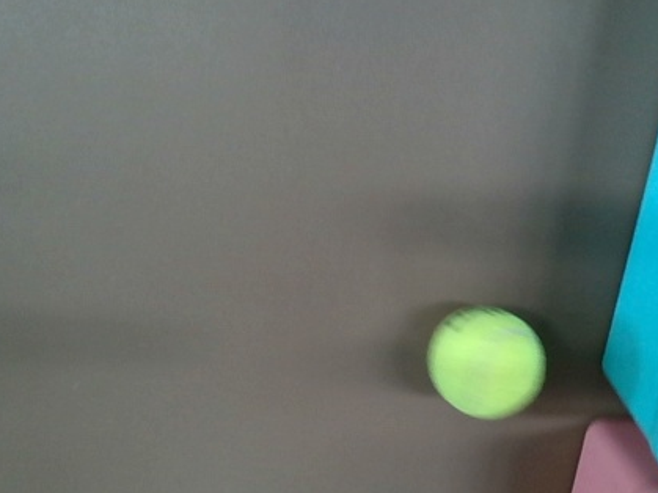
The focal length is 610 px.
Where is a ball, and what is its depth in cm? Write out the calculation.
Pixel: (486, 360)
Edge pixels: (486, 306), (486, 419)
Size in pixels = 419 - 306 = 113 px
Physical size: about 7.0 cm
Distance from the camera = focal length * physical size / size in pixels = 610 * 7.0 / 113 = 37.8 cm
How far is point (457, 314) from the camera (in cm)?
39.0
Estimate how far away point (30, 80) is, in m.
0.322
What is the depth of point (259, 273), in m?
0.374
